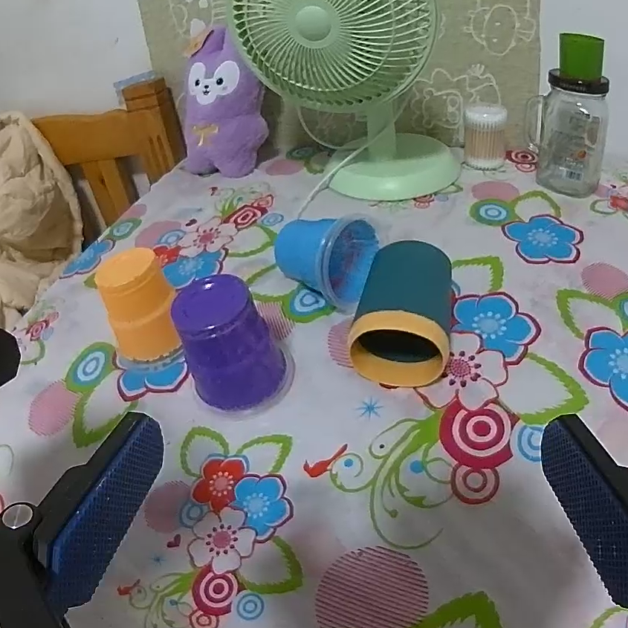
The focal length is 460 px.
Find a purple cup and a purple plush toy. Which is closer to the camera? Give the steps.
Purple cup: at (236, 363), depth ~ 27.9 cm
Purple plush toy: at (224, 125), depth ~ 58.1 cm
Comparison: 27.9 < 58.1
Closer: purple cup
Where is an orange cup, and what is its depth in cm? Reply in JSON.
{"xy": [133, 286], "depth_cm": 30.9}
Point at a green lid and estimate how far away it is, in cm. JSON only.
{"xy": [579, 48], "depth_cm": 39.6}
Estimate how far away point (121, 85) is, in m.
0.669
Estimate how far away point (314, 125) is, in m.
0.663
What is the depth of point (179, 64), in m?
0.634
